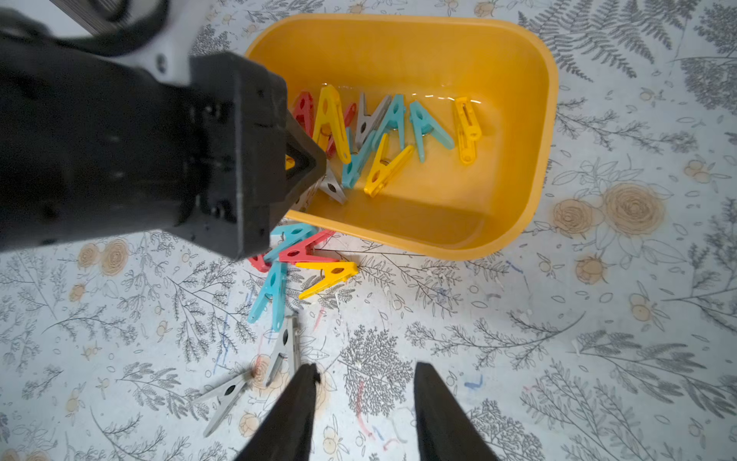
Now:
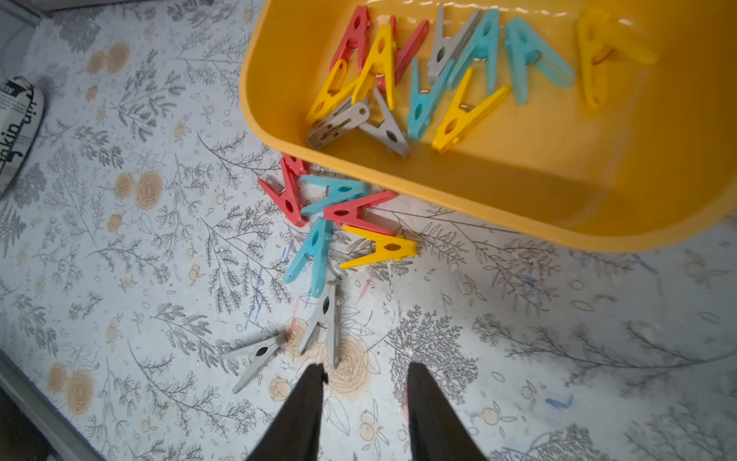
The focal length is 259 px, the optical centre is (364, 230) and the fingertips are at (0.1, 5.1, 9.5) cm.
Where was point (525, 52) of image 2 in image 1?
[421, 126]
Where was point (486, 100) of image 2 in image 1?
[399, 155]
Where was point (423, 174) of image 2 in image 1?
[357, 216]
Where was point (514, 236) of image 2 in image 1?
[427, 259]
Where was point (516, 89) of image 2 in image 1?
[418, 149]
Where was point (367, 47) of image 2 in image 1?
[311, 121]
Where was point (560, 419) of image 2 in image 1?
[476, 397]
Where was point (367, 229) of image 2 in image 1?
[315, 261]
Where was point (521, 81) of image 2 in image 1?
[420, 145]
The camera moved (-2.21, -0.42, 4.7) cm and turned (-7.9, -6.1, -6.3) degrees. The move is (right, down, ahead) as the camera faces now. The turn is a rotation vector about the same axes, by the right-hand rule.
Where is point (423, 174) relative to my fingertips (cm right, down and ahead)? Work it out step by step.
Same point in image 1: (357, 216)
Lens distortion: small
With the camera's turn undone = (357, 216) rotated by (7.9, 6.1, 6.3) degrees = (388, 180)
Parallax in x = 388 - 423 = -35 px
Pixels from centre = 388 - 364 = 24 px
Depth = (focal length * move right - pixels from centre * move ahead) / parallax = (259 * (-2.21) - 24 * 4.7) / (-35) = (-572.39 - 112.8) / (-35) = -685.19 / (-35) = 19.6 cm
Right of the camera ~ 4.4 cm
Down from the camera ~ -3.9 cm
From the fingertips = (right, down, depth) - fingertips = (4.4, -3.9, 19.6) - (0.1, 5.1, 9.5) = (4.3, -9.0, 10.1) cm
Between the fingers? no
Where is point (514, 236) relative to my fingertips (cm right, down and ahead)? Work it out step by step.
Same point in image 1: (427, 259)
Lens distortion: small
With the camera's turn undone = (427, 259) rotated by (7.9, 6.1, 6.3) degrees = (455, 232)
Parallax in x = 455 - 514 = -59 px
Pixels from centre = 455 - 364 = 91 px
Depth = (focal length * move right - pixels from centre * move ahead) / parallax = (259 * (-2.21) - 91 * 4.7) / (-59) = (-572.39 - 427.7) / (-59) = -1000.09 / (-59) = 17.0 cm
Right of the camera = (x - centre x) * depth / focal length = (514 - 364) * 17.0 / 259 = 9.8 cm
Down from the camera = (y - centre y) * depth / focal length = (236 - 230) * 17.0 / 259 = 0.4 cm
From the fingertips = (right, down, depth) - fingertips = (9.8, 0.4, 17.0) - (0.1, 5.1, 9.5) = (9.7, -4.7, 7.5) cm
Between the fingers? no
